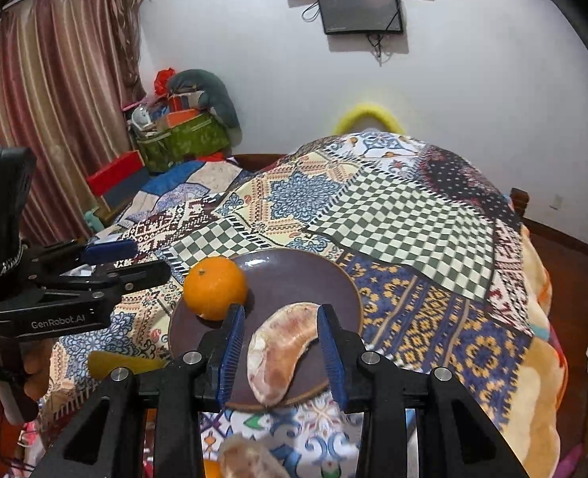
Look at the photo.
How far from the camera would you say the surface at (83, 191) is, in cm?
It's roughly 124.5 centimeters from the lens.
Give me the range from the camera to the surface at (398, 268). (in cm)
It's about 26.9 centimeters away.
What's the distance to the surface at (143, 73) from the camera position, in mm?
1415 millimeters or so.
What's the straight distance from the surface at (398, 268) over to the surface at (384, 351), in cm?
approx 11.2 centimeters
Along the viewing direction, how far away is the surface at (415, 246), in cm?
Roughly 29.3 centimeters.
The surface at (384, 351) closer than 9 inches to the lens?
yep
